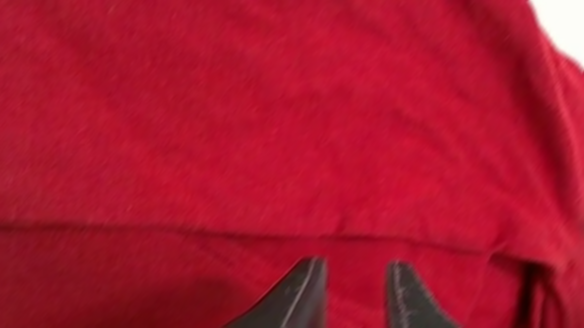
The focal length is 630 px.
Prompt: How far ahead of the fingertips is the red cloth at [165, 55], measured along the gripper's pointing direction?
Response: 0.044 m

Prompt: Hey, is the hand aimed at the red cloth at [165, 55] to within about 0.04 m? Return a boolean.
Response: false

